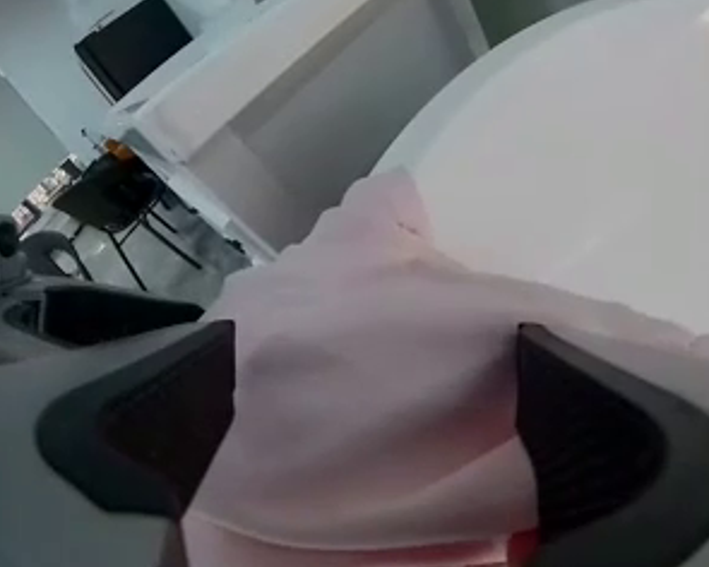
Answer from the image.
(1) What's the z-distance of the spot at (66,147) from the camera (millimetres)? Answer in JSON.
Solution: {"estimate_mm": 3647}
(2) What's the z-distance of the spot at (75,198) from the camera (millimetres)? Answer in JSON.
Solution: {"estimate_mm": 1345}
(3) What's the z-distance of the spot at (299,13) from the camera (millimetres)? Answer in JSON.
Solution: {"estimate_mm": 236}
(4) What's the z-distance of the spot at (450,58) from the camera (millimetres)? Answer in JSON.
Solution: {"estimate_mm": 450}
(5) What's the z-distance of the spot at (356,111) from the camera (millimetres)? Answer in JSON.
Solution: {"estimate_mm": 361}
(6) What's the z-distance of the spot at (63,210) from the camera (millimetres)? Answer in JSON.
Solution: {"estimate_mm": 1407}
